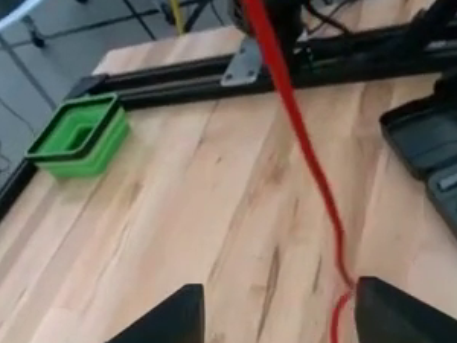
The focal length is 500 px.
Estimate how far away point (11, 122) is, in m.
2.871
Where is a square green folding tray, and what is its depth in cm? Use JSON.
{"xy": [64, 160], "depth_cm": 64.4}
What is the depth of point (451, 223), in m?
0.385
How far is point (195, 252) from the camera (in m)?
0.493
